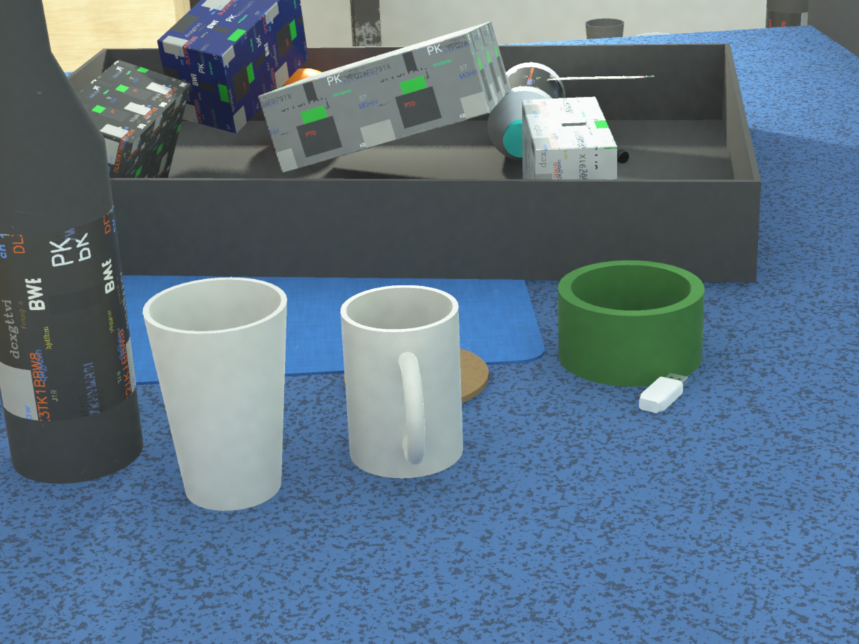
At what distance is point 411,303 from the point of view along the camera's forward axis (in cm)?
89.5

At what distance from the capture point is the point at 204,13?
4.432 ft

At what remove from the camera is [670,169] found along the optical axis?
1.335 meters

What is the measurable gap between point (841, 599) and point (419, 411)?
231 mm

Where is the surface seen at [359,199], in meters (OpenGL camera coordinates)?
(-0.050, 0.088, -1.118)

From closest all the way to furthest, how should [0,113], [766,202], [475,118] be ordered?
[0,113] → [766,202] → [475,118]

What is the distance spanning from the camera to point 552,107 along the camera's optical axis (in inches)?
49.77

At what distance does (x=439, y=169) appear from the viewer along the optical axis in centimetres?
135.9

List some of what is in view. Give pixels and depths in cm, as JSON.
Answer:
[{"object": "mug", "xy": [402, 380], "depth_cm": 82.2}, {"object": "box", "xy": [233, 56], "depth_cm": 131.8}]

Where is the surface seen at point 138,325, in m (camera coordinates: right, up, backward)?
(-0.201, -0.002, -1.078)

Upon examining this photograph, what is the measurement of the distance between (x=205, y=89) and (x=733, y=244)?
495mm

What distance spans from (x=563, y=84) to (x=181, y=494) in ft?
2.412

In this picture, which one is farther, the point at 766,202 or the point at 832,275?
the point at 766,202

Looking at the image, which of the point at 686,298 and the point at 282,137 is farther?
the point at 282,137

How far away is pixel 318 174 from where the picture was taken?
4.465 ft

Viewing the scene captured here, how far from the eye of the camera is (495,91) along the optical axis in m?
1.234

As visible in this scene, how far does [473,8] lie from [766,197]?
2.769 metres

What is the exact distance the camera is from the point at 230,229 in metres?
1.140
